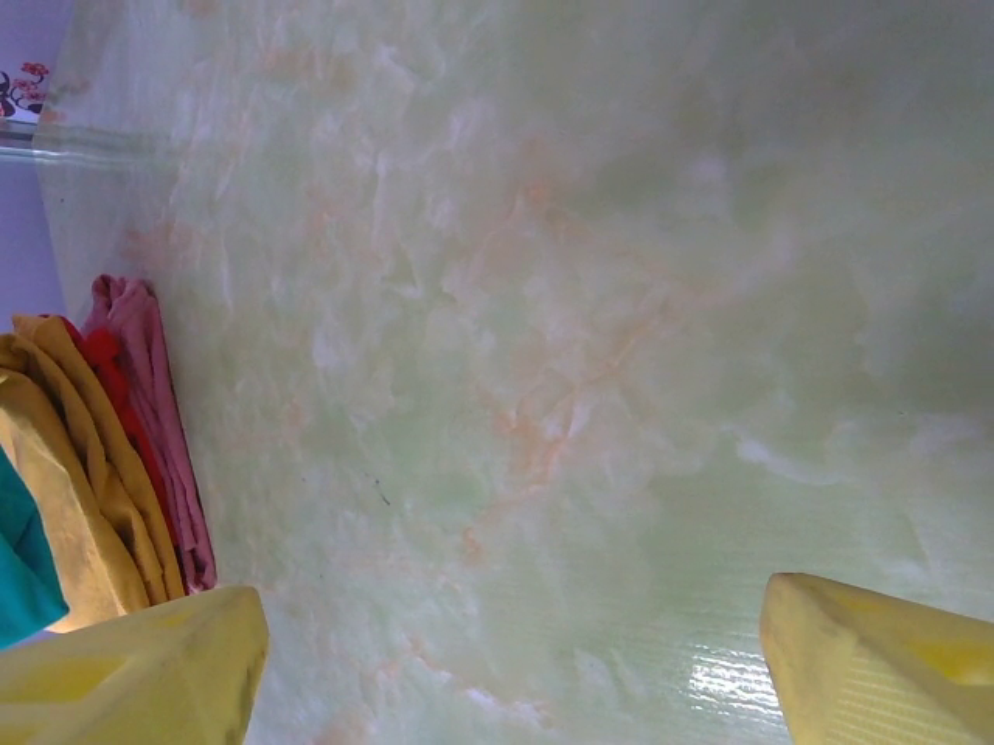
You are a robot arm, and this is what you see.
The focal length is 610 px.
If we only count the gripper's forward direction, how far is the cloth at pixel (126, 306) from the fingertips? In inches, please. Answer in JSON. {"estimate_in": 11.5}
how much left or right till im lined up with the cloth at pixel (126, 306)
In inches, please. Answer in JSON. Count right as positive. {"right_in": -9.4}
